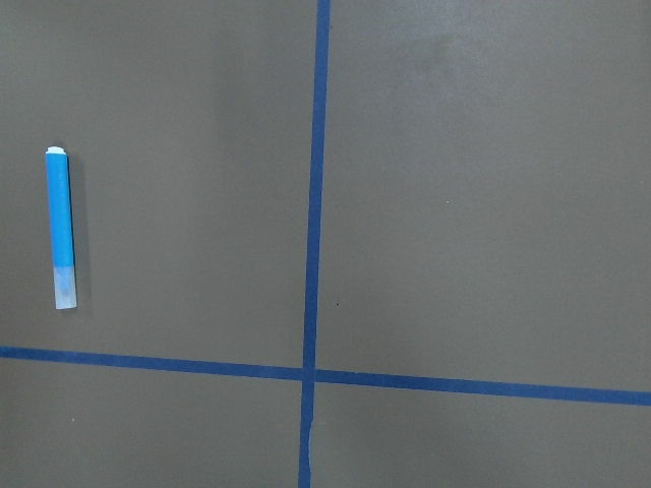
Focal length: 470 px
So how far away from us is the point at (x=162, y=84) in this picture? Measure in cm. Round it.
38 cm.
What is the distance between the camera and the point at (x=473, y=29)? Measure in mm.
Estimated at 347 mm.
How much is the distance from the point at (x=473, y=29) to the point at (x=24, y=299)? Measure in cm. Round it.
~43 cm
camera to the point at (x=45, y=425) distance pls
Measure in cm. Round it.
Roughly 41 cm from the viewpoint.
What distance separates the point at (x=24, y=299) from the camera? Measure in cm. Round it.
It's 40 cm away.
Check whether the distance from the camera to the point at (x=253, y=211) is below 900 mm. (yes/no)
Yes.
